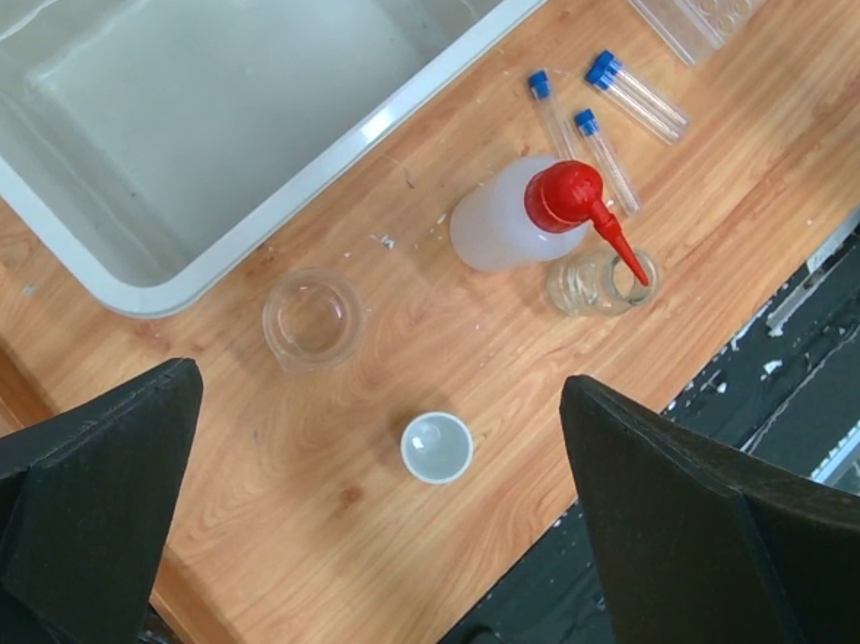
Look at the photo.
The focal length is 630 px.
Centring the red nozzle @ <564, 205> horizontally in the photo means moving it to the left.
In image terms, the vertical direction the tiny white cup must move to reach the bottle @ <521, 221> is up.
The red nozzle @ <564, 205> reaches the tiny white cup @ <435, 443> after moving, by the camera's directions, 2.1 in left, 5.4 in down and 4.1 in forward.
